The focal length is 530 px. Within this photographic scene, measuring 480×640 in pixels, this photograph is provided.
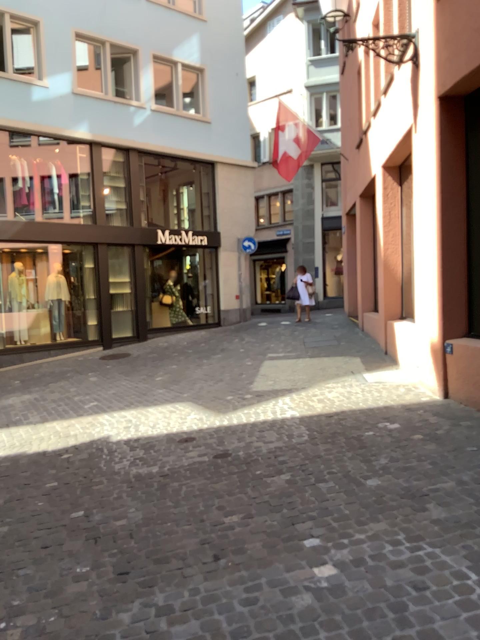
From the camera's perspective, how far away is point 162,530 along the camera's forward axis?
10.9 feet

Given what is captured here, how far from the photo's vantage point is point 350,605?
234cm

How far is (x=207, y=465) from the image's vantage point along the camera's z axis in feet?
14.6

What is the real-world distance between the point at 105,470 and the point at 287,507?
190cm

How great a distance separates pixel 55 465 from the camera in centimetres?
493

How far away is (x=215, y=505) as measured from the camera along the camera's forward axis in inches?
142

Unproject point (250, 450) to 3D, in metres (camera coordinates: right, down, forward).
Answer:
(0.08, 1.16, 4.69)

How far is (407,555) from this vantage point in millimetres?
2695

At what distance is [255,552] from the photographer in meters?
2.90

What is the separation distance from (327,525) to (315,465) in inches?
40.3

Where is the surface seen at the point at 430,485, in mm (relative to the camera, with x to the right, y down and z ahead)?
(1260, 1112, 3541)

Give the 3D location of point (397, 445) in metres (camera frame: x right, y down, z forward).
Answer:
(1.29, 1.05, 4.39)

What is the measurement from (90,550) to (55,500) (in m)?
1.06

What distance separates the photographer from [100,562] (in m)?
2.99

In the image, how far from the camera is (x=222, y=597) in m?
2.50
